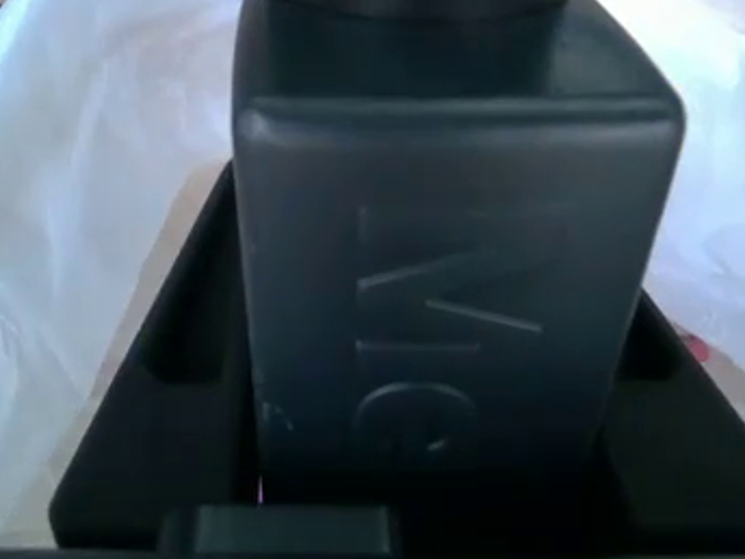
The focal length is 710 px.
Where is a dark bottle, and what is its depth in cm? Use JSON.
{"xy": [460, 113], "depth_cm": 5.4}
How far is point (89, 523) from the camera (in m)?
0.065
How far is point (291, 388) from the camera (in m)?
0.068
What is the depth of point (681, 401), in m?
0.078
